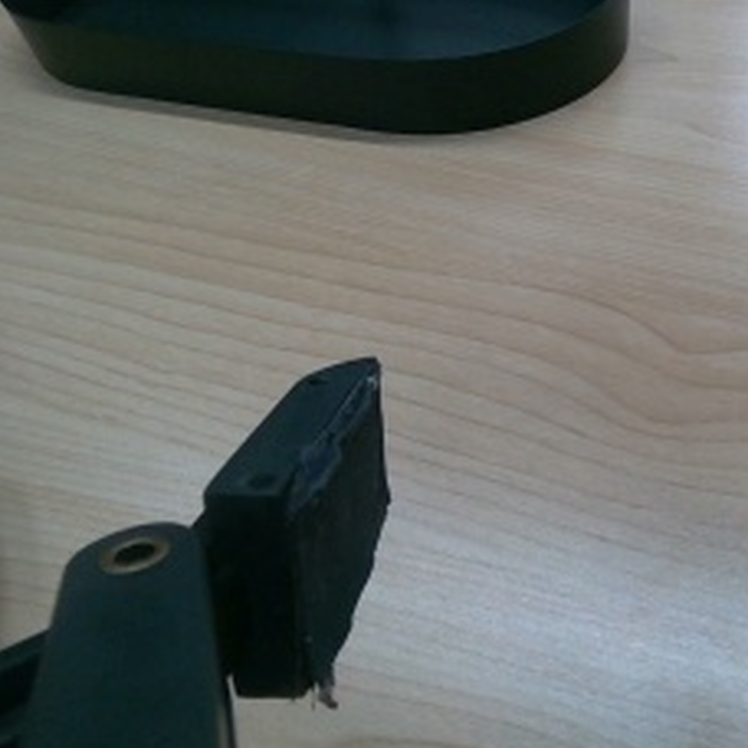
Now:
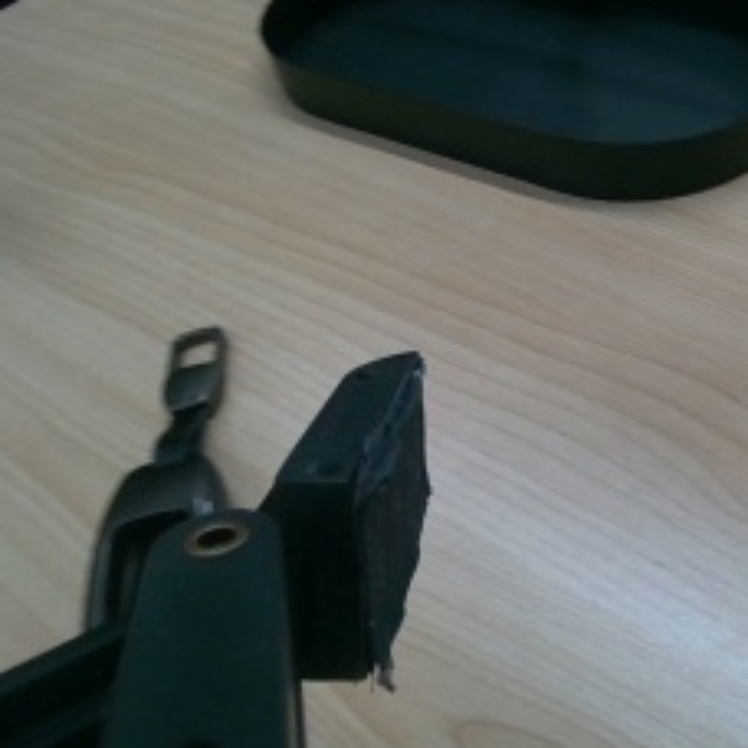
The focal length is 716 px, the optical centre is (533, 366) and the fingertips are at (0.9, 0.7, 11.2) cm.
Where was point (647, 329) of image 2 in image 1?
[504, 253]
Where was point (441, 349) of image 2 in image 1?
[258, 306]
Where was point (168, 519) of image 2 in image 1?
out of view
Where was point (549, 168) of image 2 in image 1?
[372, 107]
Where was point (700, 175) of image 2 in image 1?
[541, 96]
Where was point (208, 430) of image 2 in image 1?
out of view
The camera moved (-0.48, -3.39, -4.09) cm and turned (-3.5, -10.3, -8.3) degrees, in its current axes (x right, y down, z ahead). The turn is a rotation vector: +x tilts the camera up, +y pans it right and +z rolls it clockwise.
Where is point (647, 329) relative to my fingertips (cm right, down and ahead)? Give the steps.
Same point in image 1: (504, 253)
Lens distortion: small
Corrected for the turn = (504, 253) rotated by (3.5, 10.3, 8.3) degrees = (654, 213)
Shift in y = 213 − 329 = -116 px
Pixels from centre = 213 − 366 = -153 px
Depth = (focal length × move down − pixels from centre × move ahead) / shift = (716 × (-3.39) − (-153) × (-4.09)) / (-116) = (-2427.24 − 625.77) / (-116) = -3053.01 / (-116) = 26.3 cm
Right of the camera = (x − centre x) × depth / focal length = (647 − 533) × 26.3 / 716 = 4.2 cm
Down from the camera = (y − centre y) × depth / focal length = (329 − 366) × 26.3 / 716 = -1.4 cm
From the fingertips = (right, down, depth) − fingertips = (4.2, -1.4, 26.3) − (0.9, 0.7, 11.2) = (3.3, -2.1, 15.1) cm
Between the fingers? no
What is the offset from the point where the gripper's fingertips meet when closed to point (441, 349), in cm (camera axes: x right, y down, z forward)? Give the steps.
Same point in image 1: (258, 306)
Lens distortion: small
Corrected for the turn = (258, 306) rotated by (3.5, 10.3, 8.3) degrees = (409, 237)
Shift in y = 237 − 349 = -112 px
Pixels from centre = 237 − 366 = -129 px
Depth = (focal length × move down − pixels from centre × move ahead) / shift = (716 × (-3.39) − (-129) × (-4.09)) / (-112) = (-2427.24 − 527.61) / (-112) = -2954.85 / (-112) = 26.4 cm
Right of the camera = (x − centre x) × depth / focal length = (441 − 533) × 26.4 / 716 = -3.4 cm
Down from the camera = (y − centre y) × depth / focal length = (349 − 366) × 26.4 / 716 = -0.6 cm
From the fingertips = (right, down, depth) − fingertips = (-3.4, -0.6, 26.4) − (0.9, 0.7, 11.2) = (-4.3, -1.3, 15.2) cm
Between the fingers? no
